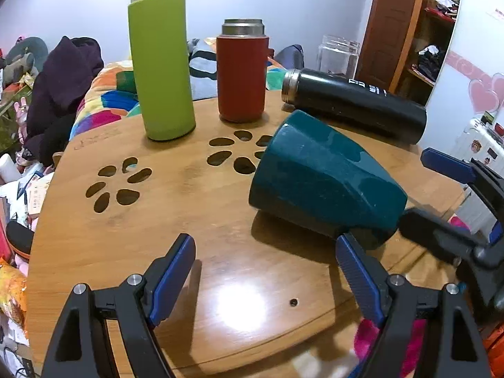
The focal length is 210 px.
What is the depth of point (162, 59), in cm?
16.8
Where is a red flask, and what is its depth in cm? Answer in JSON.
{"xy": [242, 70], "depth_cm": 21.5}
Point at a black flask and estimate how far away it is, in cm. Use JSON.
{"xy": [352, 105], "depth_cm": 25.5}
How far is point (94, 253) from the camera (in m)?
0.12
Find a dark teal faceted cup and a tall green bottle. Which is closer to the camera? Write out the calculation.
Dark teal faceted cup: pixel (321, 181), depth ≈ 11.2 cm
Tall green bottle: pixel (160, 70), depth ≈ 17.4 cm
Compare the depths: 11.2 < 17.4
Closer: dark teal faceted cup
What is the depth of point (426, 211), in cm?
8.4
